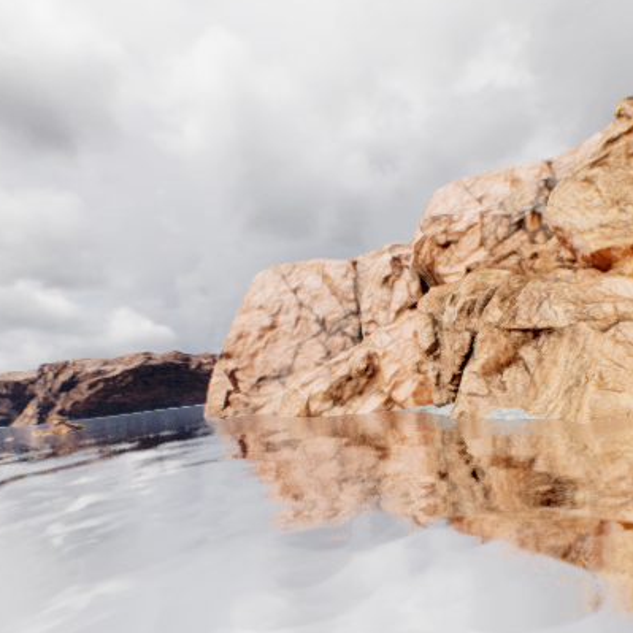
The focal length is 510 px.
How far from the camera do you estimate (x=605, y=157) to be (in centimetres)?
5005

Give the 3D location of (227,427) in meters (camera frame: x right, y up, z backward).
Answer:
(-11.12, -14.42, -64.60)

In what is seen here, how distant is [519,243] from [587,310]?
17.4 metres

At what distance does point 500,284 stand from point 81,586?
48583mm

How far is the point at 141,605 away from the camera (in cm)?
1398

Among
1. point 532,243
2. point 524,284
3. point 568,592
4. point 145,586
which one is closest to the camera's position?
point 568,592

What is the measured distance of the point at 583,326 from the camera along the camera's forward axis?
43.5m

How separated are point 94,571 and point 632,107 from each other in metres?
55.0

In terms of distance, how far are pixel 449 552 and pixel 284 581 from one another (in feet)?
16.9

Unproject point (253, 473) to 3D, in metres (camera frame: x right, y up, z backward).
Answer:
(-3.94, -10.07, -31.64)

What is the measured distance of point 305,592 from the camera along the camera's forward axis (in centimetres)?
1332

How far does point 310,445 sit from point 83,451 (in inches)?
1161

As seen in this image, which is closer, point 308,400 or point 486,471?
point 486,471

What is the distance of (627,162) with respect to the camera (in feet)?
158

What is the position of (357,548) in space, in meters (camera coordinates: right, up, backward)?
(1.41, -7.77, -16.06)

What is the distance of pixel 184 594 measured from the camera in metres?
14.3

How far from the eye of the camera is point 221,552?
685 inches

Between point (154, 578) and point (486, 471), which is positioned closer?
point (154, 578)

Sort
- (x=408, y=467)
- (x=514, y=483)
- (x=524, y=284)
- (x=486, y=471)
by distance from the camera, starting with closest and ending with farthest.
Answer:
(x=514, y=483)
(x=486, y=471)
(x=408, y=467)
(x=524, y=284)

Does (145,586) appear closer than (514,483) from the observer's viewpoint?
Yes

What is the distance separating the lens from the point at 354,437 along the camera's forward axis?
42373 millimetres

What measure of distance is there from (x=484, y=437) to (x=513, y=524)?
18.9m

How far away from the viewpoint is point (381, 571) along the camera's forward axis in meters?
14.0
